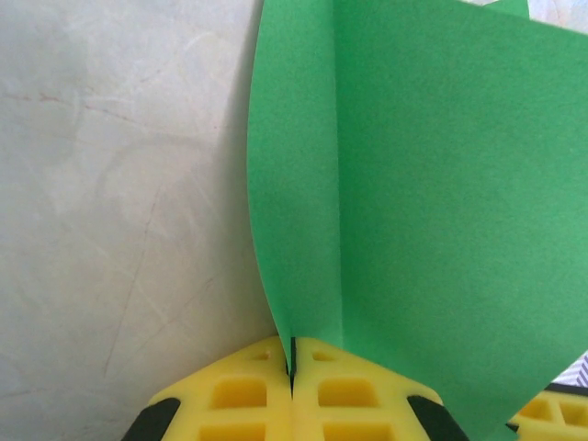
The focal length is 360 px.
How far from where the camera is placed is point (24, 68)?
0.156ft

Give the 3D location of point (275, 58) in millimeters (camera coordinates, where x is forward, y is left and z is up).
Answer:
(71, 3, 32)

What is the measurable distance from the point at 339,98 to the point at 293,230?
0.109 feet

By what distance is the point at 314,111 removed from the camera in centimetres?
8.2

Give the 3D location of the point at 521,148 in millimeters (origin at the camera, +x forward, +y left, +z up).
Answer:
(80, -52, 16)

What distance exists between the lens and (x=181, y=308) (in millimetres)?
72

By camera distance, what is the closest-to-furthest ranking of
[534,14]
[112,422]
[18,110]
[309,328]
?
[18,110] < [112,422] < [309,328] < [534,14]

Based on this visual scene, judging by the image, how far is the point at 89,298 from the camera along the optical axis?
60 millimetres

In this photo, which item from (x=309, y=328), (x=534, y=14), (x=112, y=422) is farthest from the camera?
(x=534, y=14)

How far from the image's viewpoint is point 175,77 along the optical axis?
0.06 metres

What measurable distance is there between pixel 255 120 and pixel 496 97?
5.3cm

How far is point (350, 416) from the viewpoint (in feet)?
0.19

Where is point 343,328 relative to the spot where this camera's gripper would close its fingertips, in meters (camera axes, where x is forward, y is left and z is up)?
(0.011, -0.015, 0.004)

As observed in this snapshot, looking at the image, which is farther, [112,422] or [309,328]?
[309,328]

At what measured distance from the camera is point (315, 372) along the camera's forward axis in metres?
0.07

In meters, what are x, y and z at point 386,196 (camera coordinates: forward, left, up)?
(0.090, -0.024, 0.006)

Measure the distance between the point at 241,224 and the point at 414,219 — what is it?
43mm

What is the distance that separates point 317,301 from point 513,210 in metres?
0.05

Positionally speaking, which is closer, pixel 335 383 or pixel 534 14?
pixel 335 383

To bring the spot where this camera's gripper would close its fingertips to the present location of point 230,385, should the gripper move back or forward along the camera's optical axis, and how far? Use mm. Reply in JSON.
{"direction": "back", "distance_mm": 22}

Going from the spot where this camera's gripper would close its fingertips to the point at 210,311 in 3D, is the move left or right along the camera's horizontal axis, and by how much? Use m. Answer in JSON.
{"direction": "left", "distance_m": 0.017}

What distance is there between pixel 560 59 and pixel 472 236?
41 mm

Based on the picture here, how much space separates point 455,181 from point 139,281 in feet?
0.24

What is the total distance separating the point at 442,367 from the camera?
10.0cm

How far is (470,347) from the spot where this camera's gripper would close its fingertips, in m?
0.05

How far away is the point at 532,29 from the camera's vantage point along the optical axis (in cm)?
7.3
